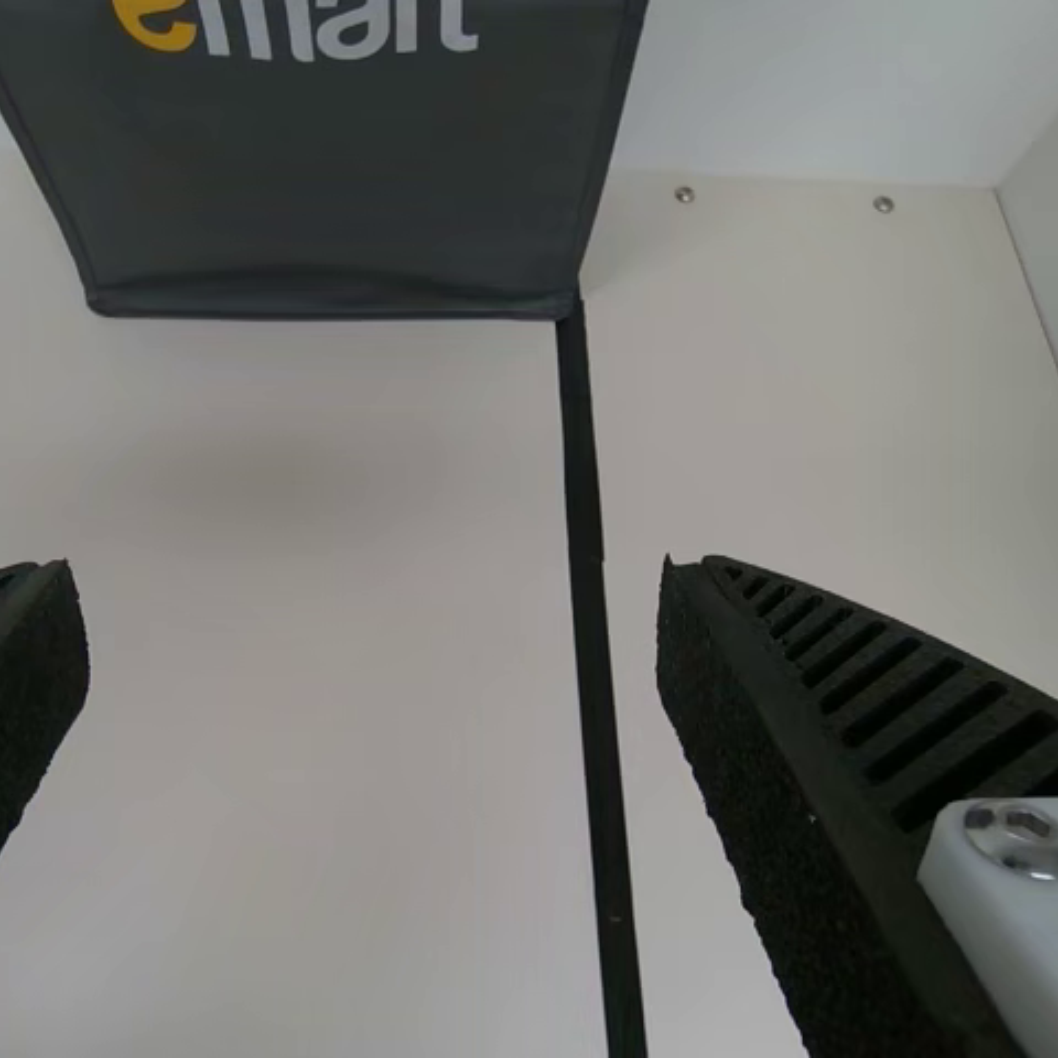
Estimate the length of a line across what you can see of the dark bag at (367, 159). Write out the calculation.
Actual size ≈ 29.0 cm
Edges: (27, 159), (607, 159)
Size in the image = 607 - 27 = 580 px
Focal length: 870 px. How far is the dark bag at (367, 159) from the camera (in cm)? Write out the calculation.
Distance from the camera = focal length · actual size / size in the image = 870 · 29.0 / 580 = 43.5 cm
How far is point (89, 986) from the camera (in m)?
0.374
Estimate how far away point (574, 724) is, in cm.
43.4
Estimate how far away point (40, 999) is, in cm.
37.1
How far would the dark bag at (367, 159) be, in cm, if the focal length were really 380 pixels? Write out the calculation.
Distance from the camera = focal length · actual size / size in the image = 380 · 29.0 / 580 = 19.0 cm
